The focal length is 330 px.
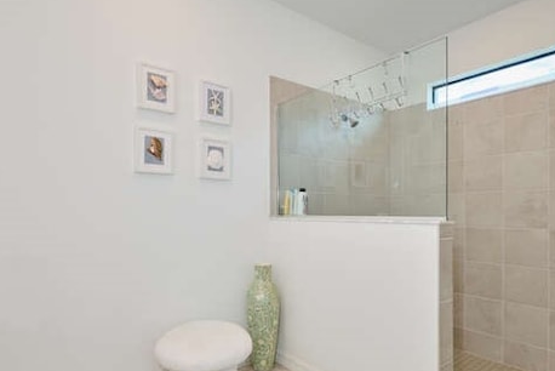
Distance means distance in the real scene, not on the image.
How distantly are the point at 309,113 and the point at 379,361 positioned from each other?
1.63 meters

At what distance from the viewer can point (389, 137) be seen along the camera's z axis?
6.74ft

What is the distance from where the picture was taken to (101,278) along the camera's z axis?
1.65m

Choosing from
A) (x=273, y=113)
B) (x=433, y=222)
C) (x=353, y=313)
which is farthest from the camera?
(x=273, y=113)

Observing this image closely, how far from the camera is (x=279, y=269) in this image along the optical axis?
2190 mm

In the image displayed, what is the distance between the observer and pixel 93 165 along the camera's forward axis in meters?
1.67

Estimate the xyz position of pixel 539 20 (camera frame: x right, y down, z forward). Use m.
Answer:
(1.71, -1.07, 2.28)

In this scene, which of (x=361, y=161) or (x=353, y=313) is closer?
(x=353, y=313)

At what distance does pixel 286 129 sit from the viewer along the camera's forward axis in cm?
239

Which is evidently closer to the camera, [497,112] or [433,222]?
[433,222]

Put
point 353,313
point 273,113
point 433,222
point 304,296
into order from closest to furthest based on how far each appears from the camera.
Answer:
point 433,222 < point 353,313 < point 304,296 < point 273,113

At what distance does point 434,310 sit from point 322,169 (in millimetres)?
1261

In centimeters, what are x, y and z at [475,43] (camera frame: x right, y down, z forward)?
(149, -106, 261)

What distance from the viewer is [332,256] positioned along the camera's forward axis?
184 cm

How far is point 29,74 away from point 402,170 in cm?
189

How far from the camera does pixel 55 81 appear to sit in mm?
1600

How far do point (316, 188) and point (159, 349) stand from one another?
1.39m

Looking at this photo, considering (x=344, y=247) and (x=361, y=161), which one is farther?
(x=361, y=161)

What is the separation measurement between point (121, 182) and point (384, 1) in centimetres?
208

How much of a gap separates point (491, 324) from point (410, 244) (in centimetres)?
137

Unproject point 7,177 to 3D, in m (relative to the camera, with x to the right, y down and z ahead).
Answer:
(-1.18, -0.03, 1.46)

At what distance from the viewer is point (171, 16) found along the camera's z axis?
1.97 metres

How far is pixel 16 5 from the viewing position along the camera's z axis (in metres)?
1.54
